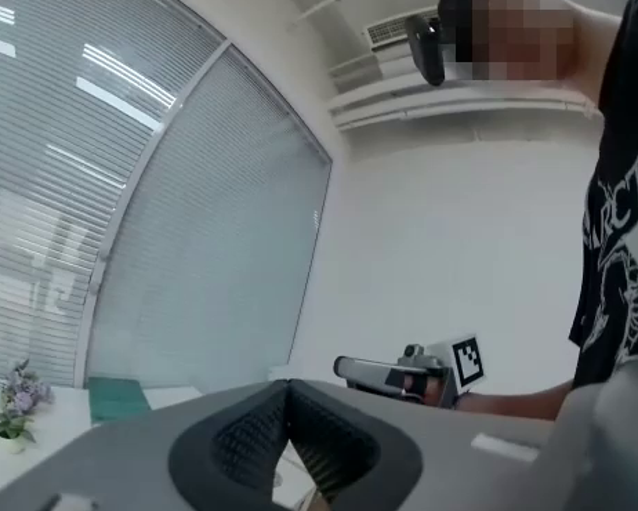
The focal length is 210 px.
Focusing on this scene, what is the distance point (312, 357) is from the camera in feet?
3.895

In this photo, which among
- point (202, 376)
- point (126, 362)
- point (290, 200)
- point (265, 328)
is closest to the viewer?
point (126, 362)

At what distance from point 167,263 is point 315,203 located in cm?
100.9

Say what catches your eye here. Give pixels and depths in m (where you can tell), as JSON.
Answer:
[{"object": "plant", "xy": [15, 408]}, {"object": "green book", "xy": [116, 398], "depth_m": 0.321}]

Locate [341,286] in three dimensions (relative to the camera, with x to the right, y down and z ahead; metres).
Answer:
(0.146, 0.195, 1.307)

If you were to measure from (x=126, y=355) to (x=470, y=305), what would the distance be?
60.13 inches

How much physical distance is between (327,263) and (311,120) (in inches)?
39.68

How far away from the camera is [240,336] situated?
87.5 cm

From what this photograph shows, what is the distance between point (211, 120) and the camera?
764 millimetres

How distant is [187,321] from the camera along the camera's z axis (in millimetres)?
667

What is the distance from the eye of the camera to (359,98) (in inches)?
57.05

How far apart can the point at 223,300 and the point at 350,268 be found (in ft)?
2.650

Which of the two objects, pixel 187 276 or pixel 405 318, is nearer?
pixel 187 276

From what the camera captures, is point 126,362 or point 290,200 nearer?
point 126,362

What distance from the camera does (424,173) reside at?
1388 millimetres

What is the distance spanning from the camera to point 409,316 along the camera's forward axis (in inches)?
42.66

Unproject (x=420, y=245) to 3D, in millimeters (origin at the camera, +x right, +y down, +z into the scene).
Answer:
(608, -70, 1212)

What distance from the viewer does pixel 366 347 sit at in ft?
3.623
